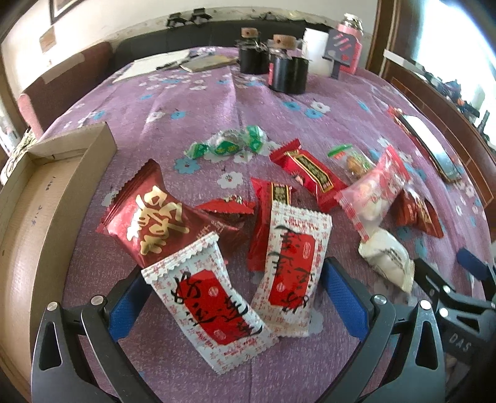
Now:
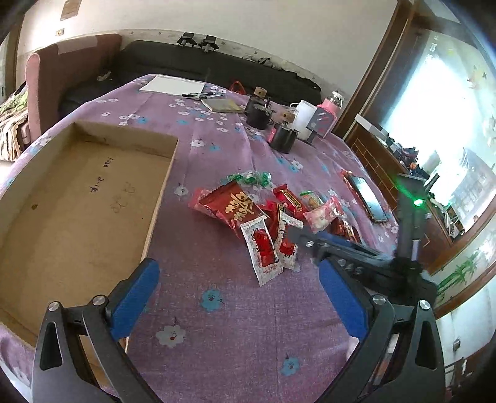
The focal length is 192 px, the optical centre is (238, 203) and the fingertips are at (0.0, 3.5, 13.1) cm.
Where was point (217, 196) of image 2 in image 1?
[122, 202]
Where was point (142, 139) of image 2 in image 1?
[76, 142]
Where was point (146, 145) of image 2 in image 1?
[82, 147]
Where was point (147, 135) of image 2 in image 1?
[77, 134]
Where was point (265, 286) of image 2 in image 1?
[234, 373]
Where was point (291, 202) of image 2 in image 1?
[308, 173]
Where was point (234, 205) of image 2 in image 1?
[140, 220]
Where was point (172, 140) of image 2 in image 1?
[98, 129]
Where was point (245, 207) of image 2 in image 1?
[165, 221]
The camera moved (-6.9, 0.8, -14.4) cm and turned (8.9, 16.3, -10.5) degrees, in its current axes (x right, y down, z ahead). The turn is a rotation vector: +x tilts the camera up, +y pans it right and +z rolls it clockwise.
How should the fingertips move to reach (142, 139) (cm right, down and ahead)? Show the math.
Match in image 1: (76, 142)
Lens distortion: too large to triangulate
Depth by eye ≈ 25.7 cm
Right of the camera ≈ -14.9 cm
Down from the camera ≈ -9.9 cm
From the fingertips = (right, down, depth) - fingertips = (-14.9, -9.9, 25.7) - (0.0, 3.5, 13.1) = (-14.9, -13.4, 12.6) cm
Between the fingers? no
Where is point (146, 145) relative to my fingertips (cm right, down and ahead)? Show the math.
Match in image 1: (82, 147)
Lens distortion: too large to triangulate
Depth by eye ≈ 26.5 cm
Right of the camera ≈ -14.5 cm
Down from the camera ≈ -9.0 cm
From the fingertips = (right, down, depth) - fingertips = (-14.5, -9.0, 26.5) - (0.0, 3.5, 13.1) = (-14.5, -12.5, 13.4) cm
Between the fingers? no
